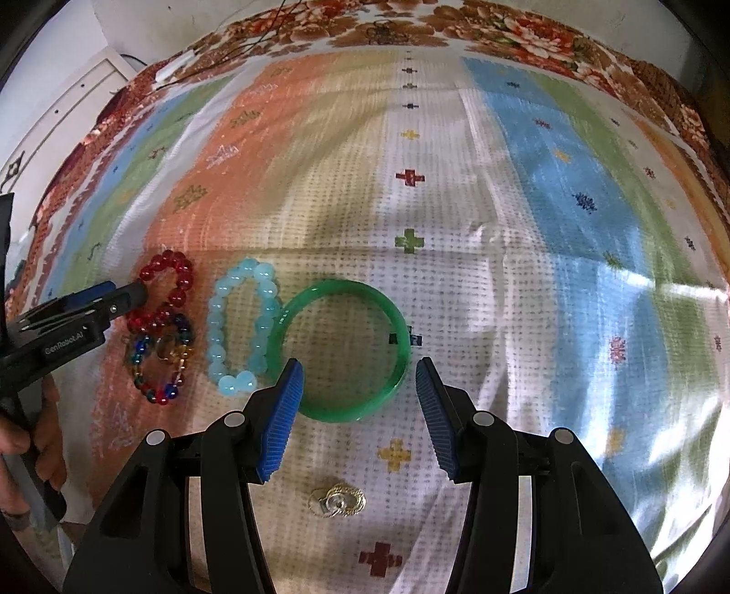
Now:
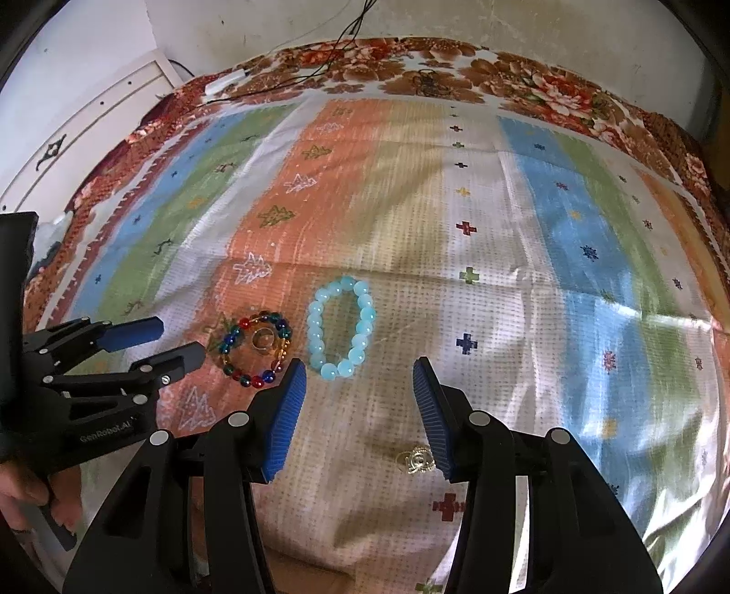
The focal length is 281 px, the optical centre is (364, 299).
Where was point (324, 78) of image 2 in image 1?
[271, 43]
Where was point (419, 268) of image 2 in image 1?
[339, 238]
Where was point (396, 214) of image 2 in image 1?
[317, 171]
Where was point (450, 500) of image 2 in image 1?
[382, 551]
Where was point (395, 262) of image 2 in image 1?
[310, 233]
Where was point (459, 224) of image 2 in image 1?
[400, 173]
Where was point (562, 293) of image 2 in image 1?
[550, 259]
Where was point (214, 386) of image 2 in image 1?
[131, 402]
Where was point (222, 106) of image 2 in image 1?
[169, 90]
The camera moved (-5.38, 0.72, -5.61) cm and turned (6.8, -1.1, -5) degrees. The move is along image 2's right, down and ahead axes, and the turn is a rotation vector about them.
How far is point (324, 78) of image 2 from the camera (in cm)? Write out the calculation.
In image 1: (271, 43)
Lens distortion: too large to triangulate
Depth by eye ≈ 53.2 cm
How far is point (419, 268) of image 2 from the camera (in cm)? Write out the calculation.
In image 1: (339, 238)
Lens distortion: small
Without the rotation = (339, 238) rotated by (-6.8, 1.1, 5) degrees = (349, 271)
Shift in x = 349 - 419 = -70 px
Pixels from centre = 349 - 364 = -15 px
Depth = (focal length * move right - pixels from centre * move ahead) / shift = (281 * (-5.38) - (-15) * (-5.61)) / (-70) = (-1511.78 - 84.15) / (-70) = -1595.93 / (-70) = 22.8 cm
